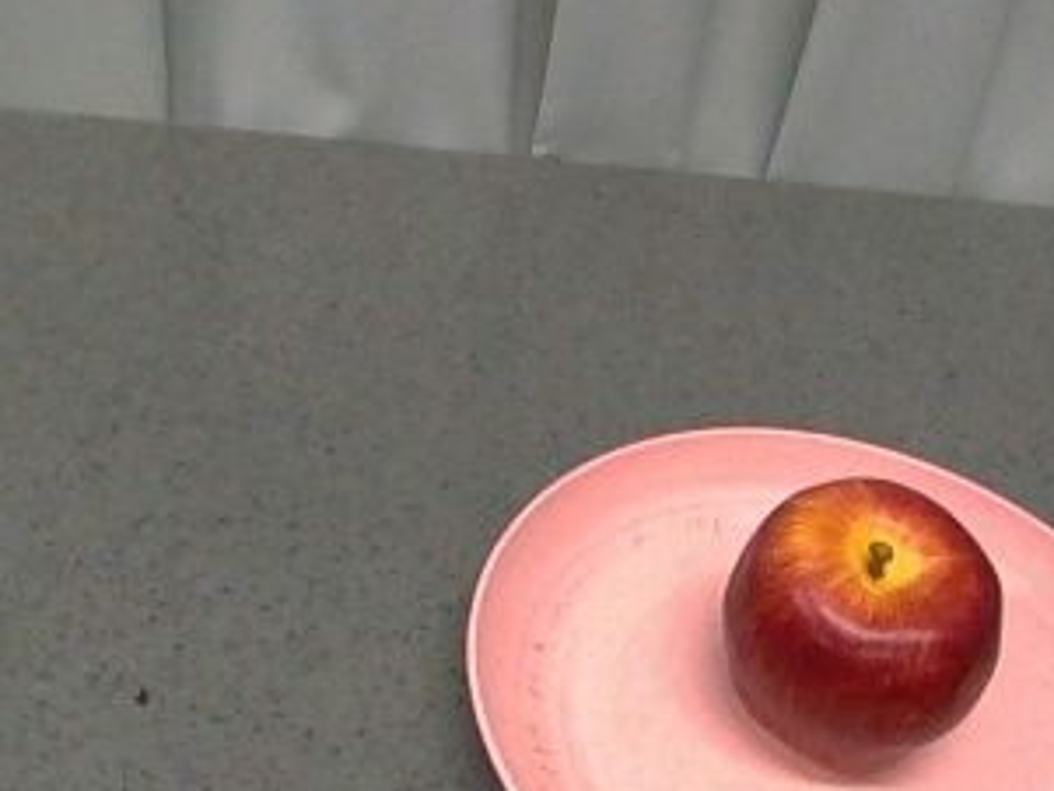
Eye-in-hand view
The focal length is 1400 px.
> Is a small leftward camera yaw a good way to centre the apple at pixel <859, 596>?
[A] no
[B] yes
A
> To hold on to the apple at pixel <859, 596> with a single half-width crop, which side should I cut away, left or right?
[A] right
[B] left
B
